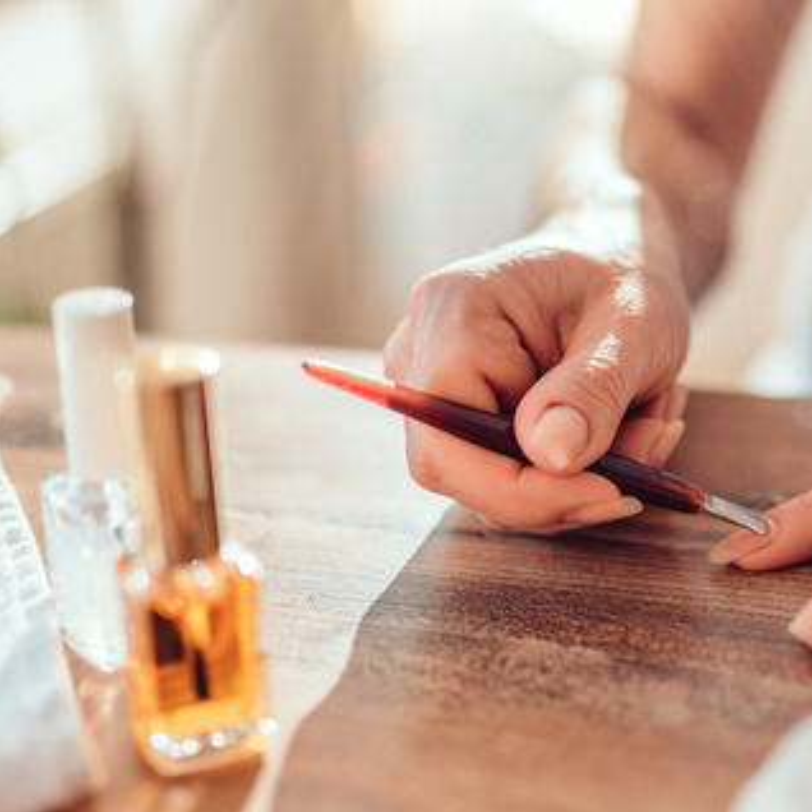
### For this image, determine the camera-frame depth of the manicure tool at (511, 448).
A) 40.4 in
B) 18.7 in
B

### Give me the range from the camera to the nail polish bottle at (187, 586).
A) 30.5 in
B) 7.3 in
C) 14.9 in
C

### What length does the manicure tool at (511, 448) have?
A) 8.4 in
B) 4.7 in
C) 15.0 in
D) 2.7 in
B

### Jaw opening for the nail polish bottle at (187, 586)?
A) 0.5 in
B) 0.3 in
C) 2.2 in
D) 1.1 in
D

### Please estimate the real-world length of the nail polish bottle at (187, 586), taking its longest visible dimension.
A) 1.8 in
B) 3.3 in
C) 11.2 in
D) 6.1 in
B

